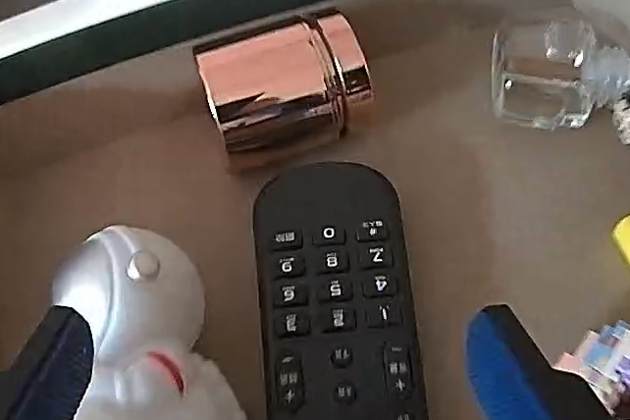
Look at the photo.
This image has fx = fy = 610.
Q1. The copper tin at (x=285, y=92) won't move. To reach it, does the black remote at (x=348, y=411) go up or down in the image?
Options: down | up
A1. up

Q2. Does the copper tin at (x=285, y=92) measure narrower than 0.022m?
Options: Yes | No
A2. No

